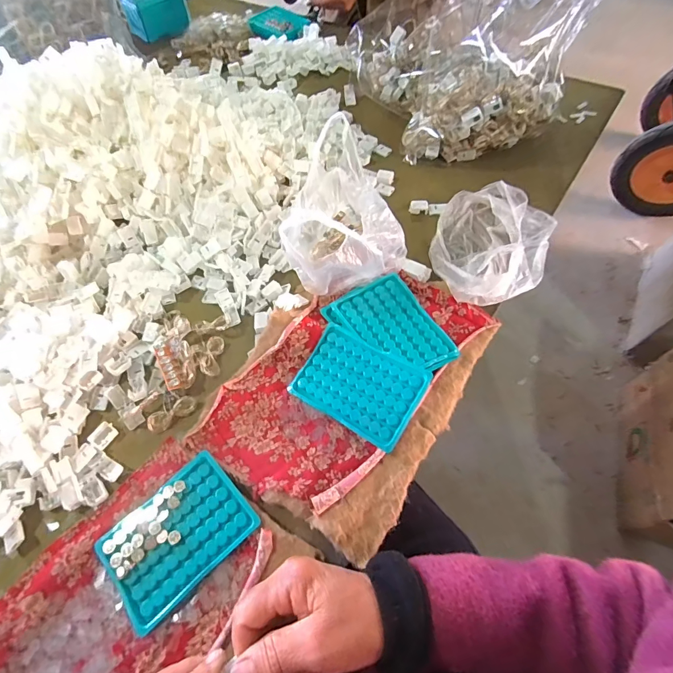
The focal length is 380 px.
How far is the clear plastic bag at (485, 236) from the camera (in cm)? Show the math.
Edge pixels: (429, 246), (549, 246)
Real size ≈ 15.5 cm
Apparent size = 549 - 429 = 120 px
Depth = focal length · real size / apparent size = 380 · 15.5 / 120 = 49.1 cm
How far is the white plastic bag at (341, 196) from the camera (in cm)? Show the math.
Edge pixels: (327, 120), (400, 269)
Real size ≈ 20.5 cm
Apparent size = √((400 - 327)² + (269 - 120)²) = 166 px
Depth = focal length · real size / apparent size = 380 · 20.5 / 166 = 46.9 cm
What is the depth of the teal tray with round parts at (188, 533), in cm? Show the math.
Edge pixels: (119, 594), (240, 490)
Real size ≈ 15.1 cm
Apparent size = √((240 - 119)² + (594 - 490)²) = 160 px
Depth = focal length · real size / apparent size = 380 · 15.1 / 160 = 35.9 cm
